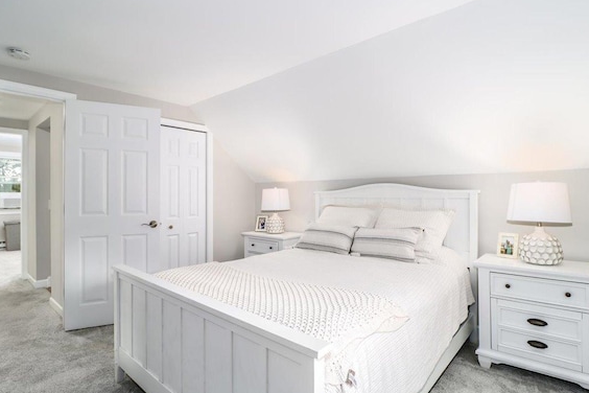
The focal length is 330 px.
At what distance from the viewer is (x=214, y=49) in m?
2.38

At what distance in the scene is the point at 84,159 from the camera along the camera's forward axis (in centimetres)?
295

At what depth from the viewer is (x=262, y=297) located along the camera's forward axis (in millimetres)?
1574

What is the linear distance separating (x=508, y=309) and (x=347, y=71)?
196 centimetres

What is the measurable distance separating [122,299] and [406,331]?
1.66 meters

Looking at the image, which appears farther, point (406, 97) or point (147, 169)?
point (147, 169)

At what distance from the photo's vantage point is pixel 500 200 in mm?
2616

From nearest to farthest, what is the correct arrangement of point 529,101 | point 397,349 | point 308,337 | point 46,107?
point 308,337
point 397,349
point 529,101
point 46,107

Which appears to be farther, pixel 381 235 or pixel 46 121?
pixel 46 121

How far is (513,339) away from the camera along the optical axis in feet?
7.00

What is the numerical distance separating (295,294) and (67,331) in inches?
94.3

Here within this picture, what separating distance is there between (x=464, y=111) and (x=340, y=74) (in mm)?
922

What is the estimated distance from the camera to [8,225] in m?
6.86

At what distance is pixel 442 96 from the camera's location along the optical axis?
7.66 feet

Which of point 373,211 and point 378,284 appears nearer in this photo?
point 378,284

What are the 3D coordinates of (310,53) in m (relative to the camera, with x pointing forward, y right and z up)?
(2.42, 0.12, 1.03)

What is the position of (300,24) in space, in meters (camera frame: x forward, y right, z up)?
(2.00, 0.04, 1.03)

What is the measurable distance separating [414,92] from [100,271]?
304cm

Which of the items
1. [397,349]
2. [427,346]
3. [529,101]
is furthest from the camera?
[529,101]

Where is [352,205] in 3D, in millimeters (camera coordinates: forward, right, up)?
(3367, 586, -89)

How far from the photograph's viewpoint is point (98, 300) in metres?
3.03

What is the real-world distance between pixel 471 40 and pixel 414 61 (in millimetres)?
360

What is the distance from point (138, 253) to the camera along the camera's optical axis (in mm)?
3199
